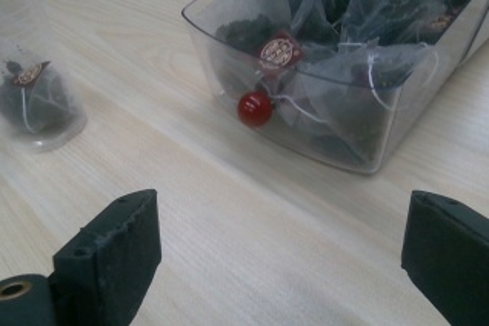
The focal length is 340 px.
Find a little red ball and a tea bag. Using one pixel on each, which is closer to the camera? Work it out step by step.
Little red ball: pixel (254, 109), depth ≈ 16.0 cm
Tea bag: pixel (28, 88), depth ≈ 18.1 cm
Comparison: 16.0 < 18.1
Closer: little red ball
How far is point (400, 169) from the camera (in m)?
0.18
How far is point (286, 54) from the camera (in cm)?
15.3
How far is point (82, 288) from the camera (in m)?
0.06
